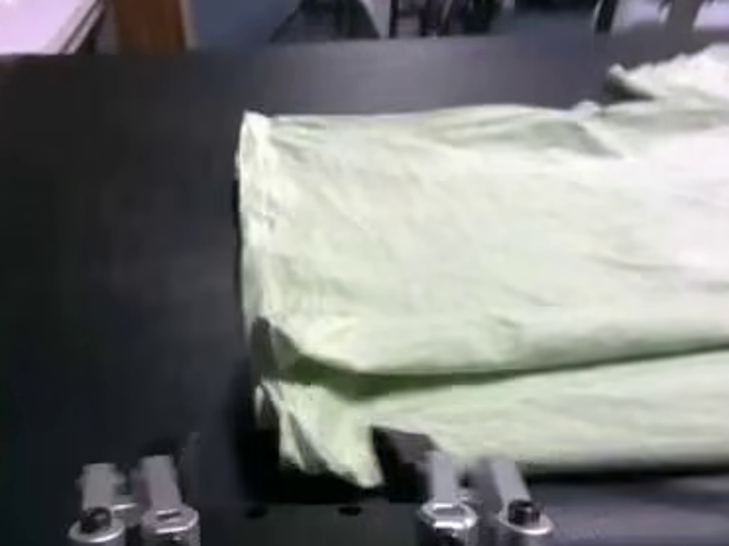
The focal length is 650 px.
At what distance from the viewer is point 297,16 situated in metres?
3.554

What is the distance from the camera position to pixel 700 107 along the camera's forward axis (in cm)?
50.8

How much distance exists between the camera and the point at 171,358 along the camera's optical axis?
29.4 cm

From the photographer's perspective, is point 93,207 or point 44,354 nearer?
point 44,354

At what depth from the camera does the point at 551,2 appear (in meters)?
3.832

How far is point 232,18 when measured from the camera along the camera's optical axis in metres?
3.607

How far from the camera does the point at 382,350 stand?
0.941 ft

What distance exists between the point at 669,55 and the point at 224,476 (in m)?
0.609

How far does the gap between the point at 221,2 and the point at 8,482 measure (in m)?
4.090

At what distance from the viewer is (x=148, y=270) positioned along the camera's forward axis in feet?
1.150

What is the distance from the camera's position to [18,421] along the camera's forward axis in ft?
0.836

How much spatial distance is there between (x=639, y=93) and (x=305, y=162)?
11.61 inches

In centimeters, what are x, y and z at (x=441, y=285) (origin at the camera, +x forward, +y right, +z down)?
(33.7, 3.7, 0.7)

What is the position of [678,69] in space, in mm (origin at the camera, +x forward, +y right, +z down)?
(583, 256, -168)

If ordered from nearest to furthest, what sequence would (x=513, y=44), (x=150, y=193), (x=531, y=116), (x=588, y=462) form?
(x=588, y=462)
(x=150, y=193)
(x=531, y=116)
(x=513, y=44)

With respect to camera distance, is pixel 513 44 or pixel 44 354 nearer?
pixel 44 354

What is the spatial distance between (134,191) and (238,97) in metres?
0.177
